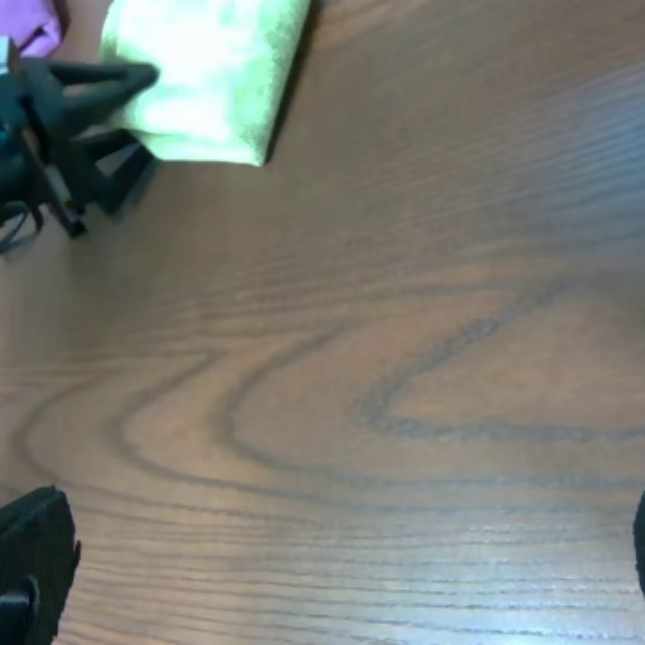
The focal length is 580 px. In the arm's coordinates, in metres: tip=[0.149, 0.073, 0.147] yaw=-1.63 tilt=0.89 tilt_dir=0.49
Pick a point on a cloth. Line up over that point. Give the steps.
Cloth: at (219, 43)
Where the gripper would land: (566, 513)
Error right in the image ≈ -0.166 m
Error up in the image ≈ 0.268 m
Image right, in the arm's axes = (cos(yaw), sin(yaw)) = (cos(-1.63), sin(-1.63)) = (-0.059, -0.998)
Image up, in the arm's axes = (-sin(yaw), cos(yaw)) = (0.998, -0.059)
Move = error right × image right + error up × image up = -0.166 × (-0.059, -0.998) + 0.268 × (0.998, -0.059) = (0.277, 0.150) m
Goal = tip + move = (0.149, 0.073) + (0.277, 0.150) = (0.426, 0.223) m
Length of the move = √(0.277² + 0.150²) = 0.315 m
Already lined up (within 0.02 m)? 0.315 ≥ 0.02, so no
